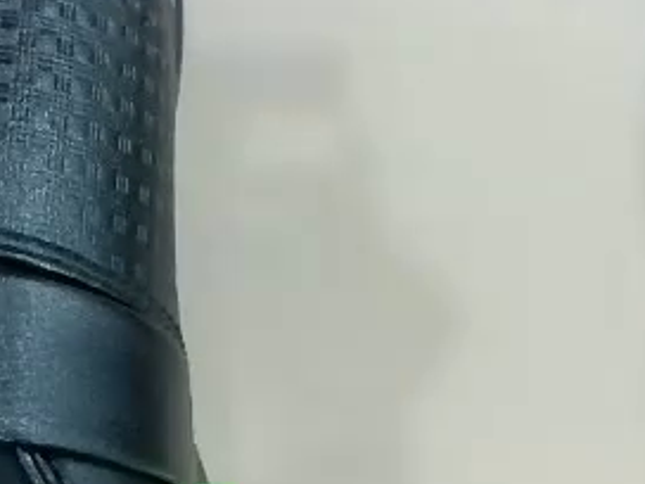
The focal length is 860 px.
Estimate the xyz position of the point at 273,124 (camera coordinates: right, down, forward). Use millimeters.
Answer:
(-15, -37, 271)

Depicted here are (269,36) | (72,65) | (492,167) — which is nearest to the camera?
(72,65)

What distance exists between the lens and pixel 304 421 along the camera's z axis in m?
0.285

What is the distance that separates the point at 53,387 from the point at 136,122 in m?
0.041

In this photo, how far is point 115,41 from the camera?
0.389ft

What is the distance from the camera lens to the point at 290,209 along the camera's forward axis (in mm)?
276

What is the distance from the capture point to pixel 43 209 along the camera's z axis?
10.8 cm

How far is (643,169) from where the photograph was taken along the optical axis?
303 mm

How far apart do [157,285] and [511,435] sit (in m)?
0.212

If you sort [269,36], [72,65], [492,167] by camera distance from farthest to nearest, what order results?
[492,167], [269,36], [72,65]

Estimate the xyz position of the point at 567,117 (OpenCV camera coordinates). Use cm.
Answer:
(8.7, -4.4, 29.3)

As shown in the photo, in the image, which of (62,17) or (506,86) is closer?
(62,17)

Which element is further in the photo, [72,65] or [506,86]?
[506,86]

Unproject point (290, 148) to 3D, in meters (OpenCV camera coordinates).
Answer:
(-0.010, -0.030, 0.273)

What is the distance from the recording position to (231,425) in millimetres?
279

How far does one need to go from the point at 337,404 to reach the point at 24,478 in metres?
0.196

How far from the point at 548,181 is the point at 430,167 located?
0.146ft

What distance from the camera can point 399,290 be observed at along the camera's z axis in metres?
0.287

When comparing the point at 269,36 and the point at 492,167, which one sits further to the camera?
the point at 492,167

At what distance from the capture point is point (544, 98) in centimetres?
29.1

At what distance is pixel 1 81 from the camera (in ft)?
0.355

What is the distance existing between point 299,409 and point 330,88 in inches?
4.15

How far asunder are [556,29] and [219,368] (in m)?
0.164
